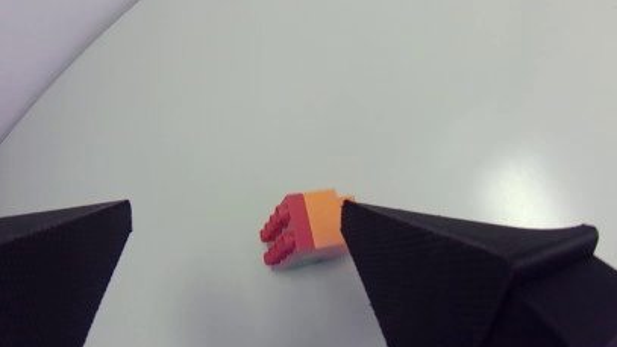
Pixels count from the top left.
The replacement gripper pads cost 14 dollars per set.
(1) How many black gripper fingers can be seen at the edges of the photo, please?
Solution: Two fingers
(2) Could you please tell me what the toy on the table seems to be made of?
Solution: It seems to be made of plastic.
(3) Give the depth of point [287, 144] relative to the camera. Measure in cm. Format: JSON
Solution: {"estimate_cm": 26.4}
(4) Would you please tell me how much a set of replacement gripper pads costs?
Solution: A set of replacement gripper pads costs 14 dollars.
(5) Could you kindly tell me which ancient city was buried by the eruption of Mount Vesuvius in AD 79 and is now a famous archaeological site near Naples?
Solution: Pompeii
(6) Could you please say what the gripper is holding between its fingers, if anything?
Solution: Nothing at all
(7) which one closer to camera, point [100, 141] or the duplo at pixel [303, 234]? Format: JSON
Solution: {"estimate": "duplo at pixel [303, 234]"}
